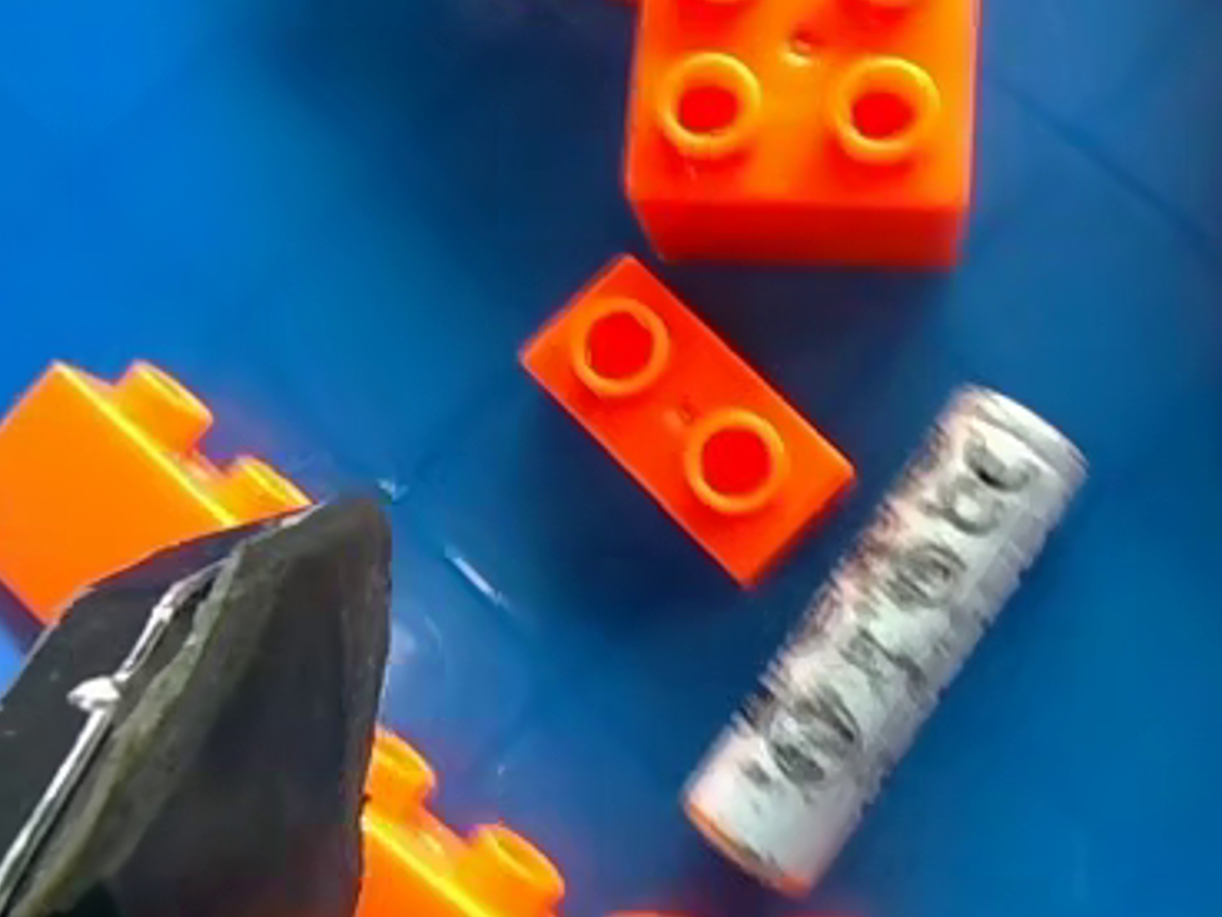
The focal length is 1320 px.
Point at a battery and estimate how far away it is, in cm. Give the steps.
Position in the image: (782, 795)
Opposite edges: (735, 859), (1032, 414)
Apparent size = sqrt((1032 - 735)^2 + (859 - 414)^2) = 535 px
Real size ≈ 4.6 cm
Distance from the camera = focal length * real size / apparent size = 1320 * 4.6 / 535 = 11.3 cm
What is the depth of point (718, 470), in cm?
11.8
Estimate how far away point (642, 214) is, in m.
0.119
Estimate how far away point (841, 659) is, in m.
0.112
